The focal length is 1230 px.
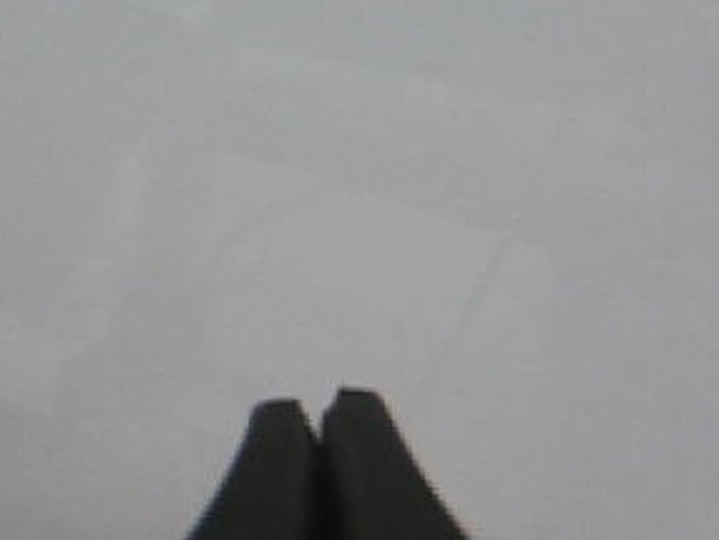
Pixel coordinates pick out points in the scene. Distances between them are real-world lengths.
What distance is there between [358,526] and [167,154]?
0.662ft

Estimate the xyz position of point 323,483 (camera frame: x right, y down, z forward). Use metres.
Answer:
(-0.003, 0.017, 0.098)

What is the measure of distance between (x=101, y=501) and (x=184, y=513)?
0.89 inches

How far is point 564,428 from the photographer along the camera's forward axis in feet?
0.909

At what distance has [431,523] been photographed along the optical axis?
93 millimetres

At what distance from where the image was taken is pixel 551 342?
0.890ft

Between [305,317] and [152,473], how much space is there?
2.51 inches

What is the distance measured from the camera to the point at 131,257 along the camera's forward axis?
0.296 meters

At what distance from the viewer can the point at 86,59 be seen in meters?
0.280

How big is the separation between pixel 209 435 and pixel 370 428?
20.6cm

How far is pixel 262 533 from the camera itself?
8.9 cm

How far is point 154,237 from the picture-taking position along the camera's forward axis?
0.960 ft

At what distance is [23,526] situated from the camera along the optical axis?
333 millimetres

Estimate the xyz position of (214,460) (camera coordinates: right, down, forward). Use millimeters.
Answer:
(-36, 47, 312)

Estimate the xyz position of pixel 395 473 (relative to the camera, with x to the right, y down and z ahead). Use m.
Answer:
(0.003, 0.016, 0.100)

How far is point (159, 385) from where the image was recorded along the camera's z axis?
1.011ft
